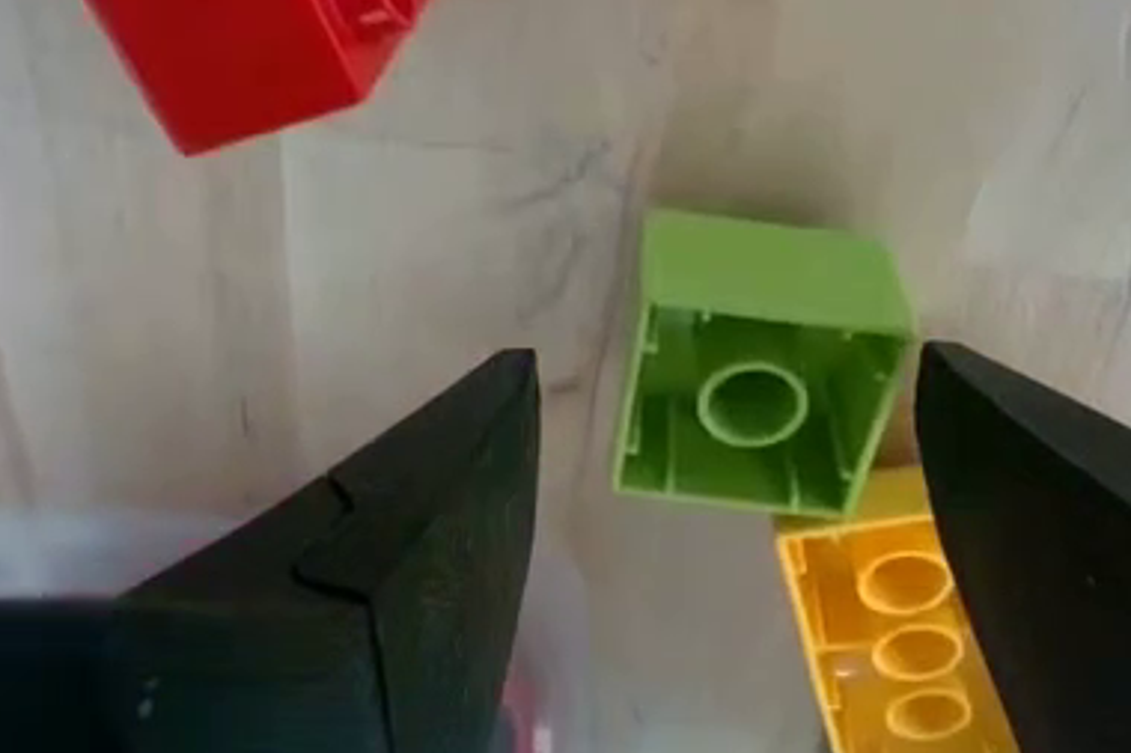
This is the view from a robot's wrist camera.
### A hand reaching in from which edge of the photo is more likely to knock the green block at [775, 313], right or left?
Right.

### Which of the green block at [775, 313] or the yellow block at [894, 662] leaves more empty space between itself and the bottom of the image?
The green block.

